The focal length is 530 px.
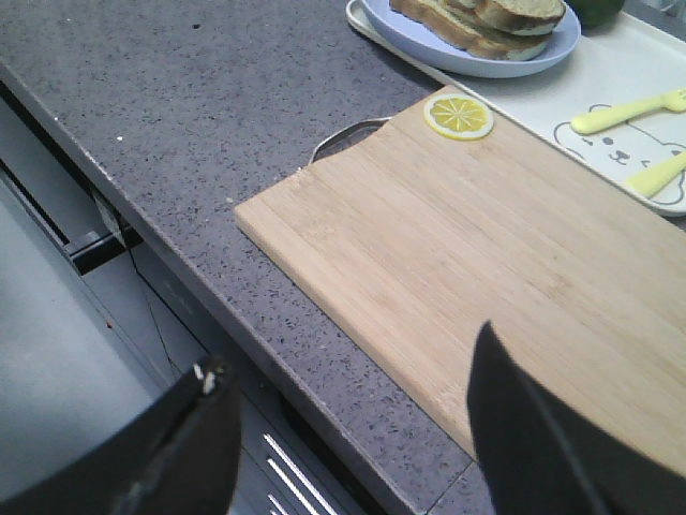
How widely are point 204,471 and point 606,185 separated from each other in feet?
1.30

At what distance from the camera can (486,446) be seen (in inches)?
4.10

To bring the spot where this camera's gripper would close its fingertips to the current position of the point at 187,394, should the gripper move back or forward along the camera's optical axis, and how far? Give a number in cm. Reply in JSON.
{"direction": "back", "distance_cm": 2.4}

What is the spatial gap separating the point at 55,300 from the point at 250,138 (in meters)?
1.05

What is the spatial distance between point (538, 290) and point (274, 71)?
0.30 metres

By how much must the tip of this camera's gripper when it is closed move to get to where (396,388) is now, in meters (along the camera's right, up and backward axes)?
(0.030, -0.051, -0.190)

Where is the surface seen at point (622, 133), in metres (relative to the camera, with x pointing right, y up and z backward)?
(0.250, 0.099, -0.472)

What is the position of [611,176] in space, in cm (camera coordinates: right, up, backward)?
(22.2, 5.6, -43.4)

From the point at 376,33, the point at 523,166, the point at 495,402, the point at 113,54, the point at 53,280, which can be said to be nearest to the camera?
the point at 495,402

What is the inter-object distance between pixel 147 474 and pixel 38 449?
3.943 feet

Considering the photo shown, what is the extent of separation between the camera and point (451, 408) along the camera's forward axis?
11.22 inches

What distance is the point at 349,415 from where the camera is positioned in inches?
11.58

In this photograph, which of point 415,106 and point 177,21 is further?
point 177,21

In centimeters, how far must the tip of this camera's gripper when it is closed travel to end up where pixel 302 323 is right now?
21.2

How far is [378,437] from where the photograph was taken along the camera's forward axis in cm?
28.8

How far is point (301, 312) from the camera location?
0.33 meters

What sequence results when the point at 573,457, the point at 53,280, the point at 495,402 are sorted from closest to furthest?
the point at 573,457
the point at 495,402
the point at 53,280

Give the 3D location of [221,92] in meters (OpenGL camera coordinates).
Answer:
(-0.103, 0.132, -0.460)

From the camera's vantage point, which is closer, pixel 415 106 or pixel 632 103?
pixel 415 106

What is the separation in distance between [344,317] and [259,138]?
184 millimetres

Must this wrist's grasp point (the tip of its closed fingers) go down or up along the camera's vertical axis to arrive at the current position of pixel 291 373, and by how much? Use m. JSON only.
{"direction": "down", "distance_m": 0.043}

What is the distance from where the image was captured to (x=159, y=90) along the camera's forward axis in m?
0.46

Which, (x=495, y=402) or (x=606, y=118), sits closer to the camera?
(x=495, y=402)

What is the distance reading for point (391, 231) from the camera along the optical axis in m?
0.36

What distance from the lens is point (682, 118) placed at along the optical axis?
1.621 feet

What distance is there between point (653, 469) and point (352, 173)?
334 millimetres

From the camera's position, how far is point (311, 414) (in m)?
0.31
